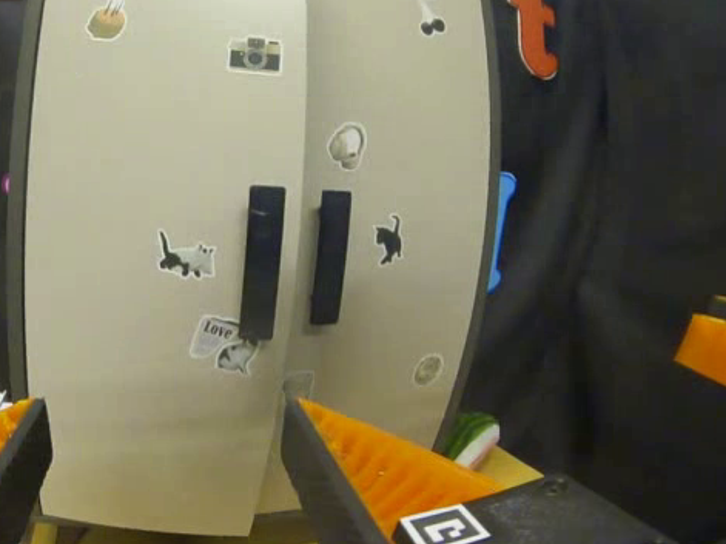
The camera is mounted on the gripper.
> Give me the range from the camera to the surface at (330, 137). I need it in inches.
approximately 17.2 inches
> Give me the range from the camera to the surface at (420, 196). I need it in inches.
approximately 19.5 inches
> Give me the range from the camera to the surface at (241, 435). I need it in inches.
approximately 16.8 inches
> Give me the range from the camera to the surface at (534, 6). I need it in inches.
approximately 39.2 inches
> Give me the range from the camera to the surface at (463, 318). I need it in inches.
approximately 22.1 inches
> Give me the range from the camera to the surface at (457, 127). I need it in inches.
approximately 19.8 inches
